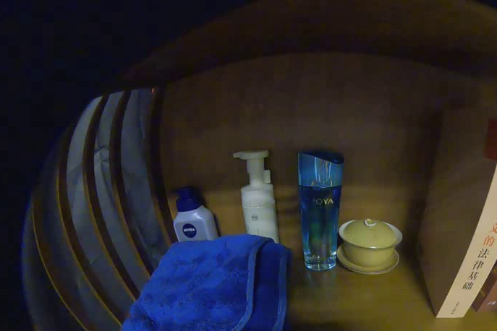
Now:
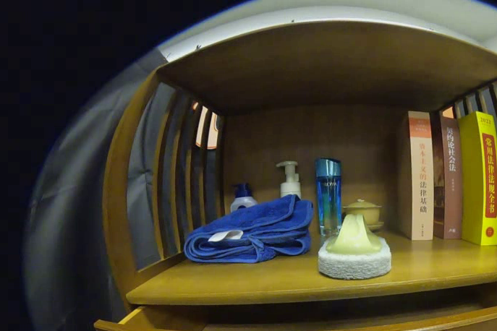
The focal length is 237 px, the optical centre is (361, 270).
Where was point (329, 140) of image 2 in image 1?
[327, 113]
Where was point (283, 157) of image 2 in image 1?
[246, 140]
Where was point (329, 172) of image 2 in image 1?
[322, 179]
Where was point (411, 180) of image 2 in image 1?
[469, 243]
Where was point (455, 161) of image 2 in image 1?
out of view
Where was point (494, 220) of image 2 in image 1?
out of view
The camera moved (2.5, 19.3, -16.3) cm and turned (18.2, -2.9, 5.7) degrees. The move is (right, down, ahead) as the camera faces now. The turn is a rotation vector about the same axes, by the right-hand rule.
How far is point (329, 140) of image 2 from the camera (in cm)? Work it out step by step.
Match in image 1: (327, 113)
Lens distortion: too large to triangulate
Depth by eye ≈ 45.2 cm
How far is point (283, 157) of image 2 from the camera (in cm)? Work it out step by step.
Match in image 1: (246, 140)
Lens distortion: too large to triangulate
Depth by eye ≈ 44.9 cm
